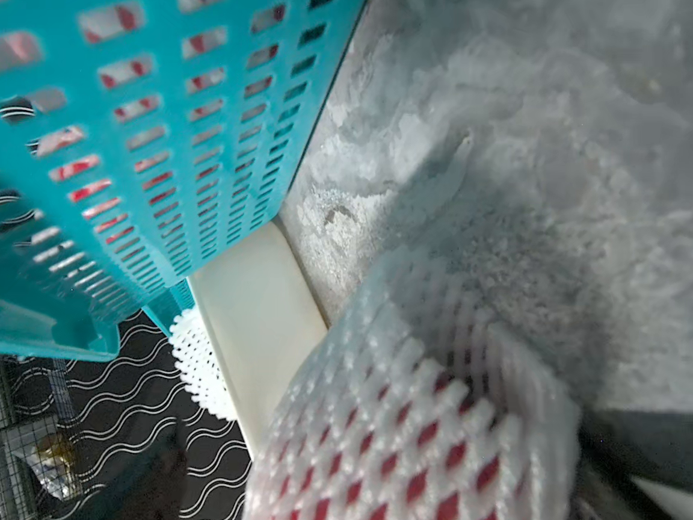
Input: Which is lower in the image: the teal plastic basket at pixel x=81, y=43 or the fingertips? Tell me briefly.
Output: The fingertips are lower in the image.
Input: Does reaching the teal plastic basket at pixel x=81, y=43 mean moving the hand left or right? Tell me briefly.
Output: To reach the teal plastic basket at pixel x=81, y=43, the hand has to go left.
